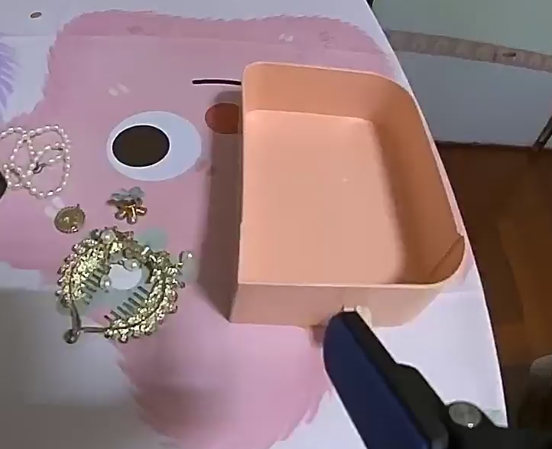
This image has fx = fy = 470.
[request] Point (170, 200): more than 20 cm from the lens or not? Answer yes or no.
[reply] yes
[request] Say whether point (313, 48) is located less than 29 cm from the camera that shot this. Answer yes or no.
[reply] no
[request] Which one is deeper in the image, point (194, 157) or point (270, 34)? Tell me briefly.
[reply] Comparing how far point (270, 34) and point (194, 157) are from the camera, the farther is point (270, 34).
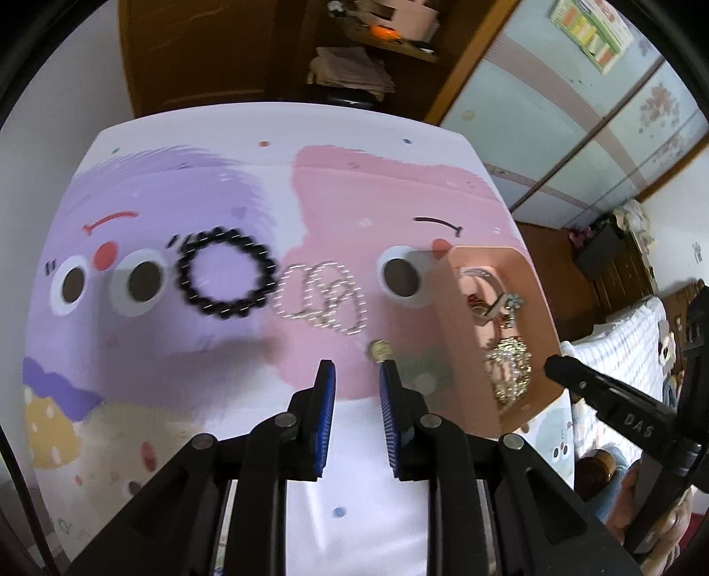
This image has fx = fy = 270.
[request] Point (340, 523): more than 30 cm from the lens or not? Answer yes or no.
[reply] no
[request] Say whether point (294, 243) is located less than 10 cm from the camera that shot this. Answer yes or no.
[reply] no
[request] Which one is deeper in the image, point (319, 149) or point (202, 361)? Tell me briefly.
[reply] Comparing how far point (202, 361) and point (319, 149) are from the camera, the farther is point (319, 149).
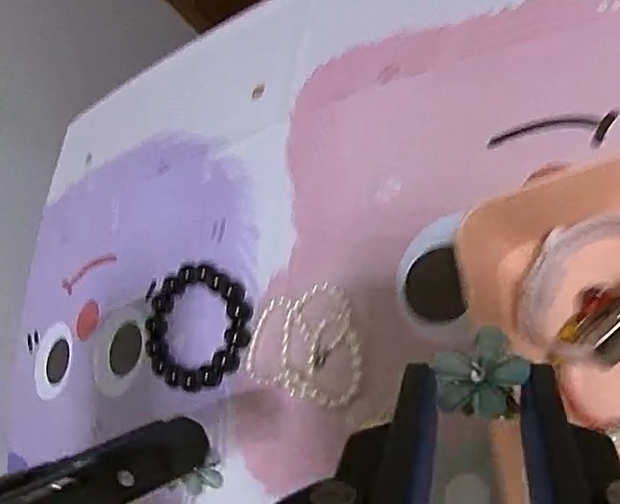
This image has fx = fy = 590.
[request] Point (614, 279): more than 50 cm from the lens or not? Answer yes or no.
[reply] no
[request] Say whether point (119, 163) is located less than 81 cm from the camera that shot this. Answer yes or no.
[reply] yes
[request] Which one is deeper in the image, point (337, 138) or point (127, 126)? Tell me briefly.
[reply] Comparing how far point (127, 126) and point (337, 138) are from the camera, the farther is point (127, 126).
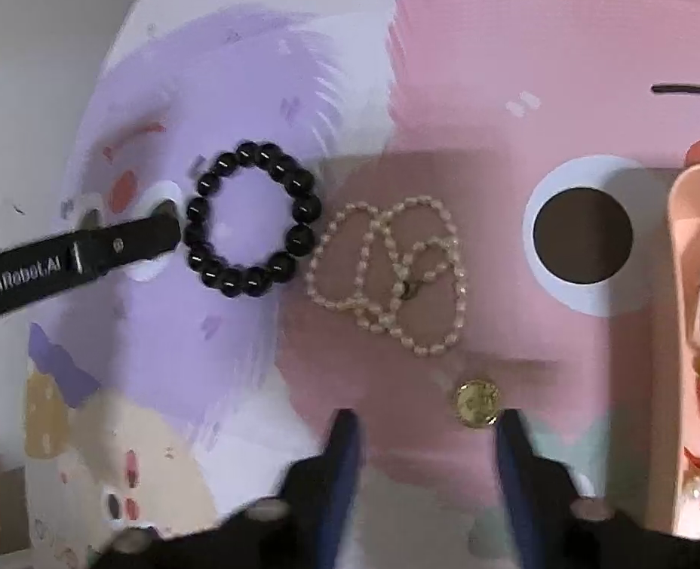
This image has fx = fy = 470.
[request] Point (276, 524): more than 4.9 cm from the lens or not? Answer yes or no.
[reply] yes
[request] Say whether point (324, 121) is located less than 40 cm from the camera that shot this. Answer yes or no.
[reply] yes
[request] Which one is deeper in the image, point (599, 527) or point (38, 393)? Tell me briefly.
[reply] Comparing how far point (38, 393) and point (599, 527) are from the camera, the farther is point (38, 393).
